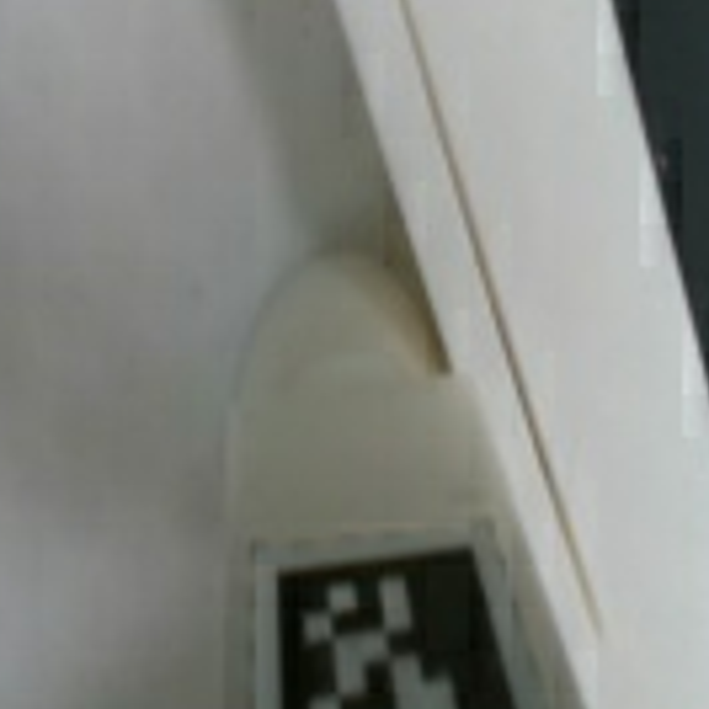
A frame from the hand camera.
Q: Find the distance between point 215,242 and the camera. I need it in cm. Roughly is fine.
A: Roughly 13 centimeters.
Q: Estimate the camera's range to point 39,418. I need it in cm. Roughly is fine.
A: About 13 centimeters.
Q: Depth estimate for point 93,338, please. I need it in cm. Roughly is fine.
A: The camera is 13 centimeters from point 93,338.
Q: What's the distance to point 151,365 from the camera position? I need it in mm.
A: Estimated at 133 millimeters.
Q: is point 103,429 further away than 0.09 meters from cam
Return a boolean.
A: true
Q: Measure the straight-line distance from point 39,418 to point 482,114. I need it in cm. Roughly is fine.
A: Roughly 8 centimeters in a straight line.
